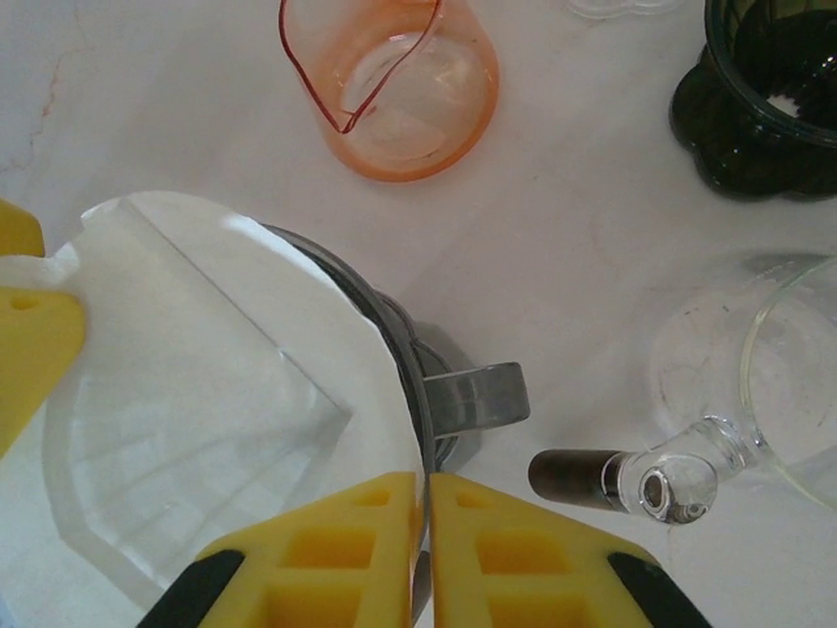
<question>After mirroring the image left-to-right, would the dripper at (478, 399) sit to the left or right of the coffee filter at (196, 393)?</question>
<answer>left</answer>
<question>If the arm picks up objects in order from the left of the image to the right, which does it grab first, the dripper at (478, 399) or the coffee filter at (196, 393)?</question>
<answer>the coffee filter</answer>
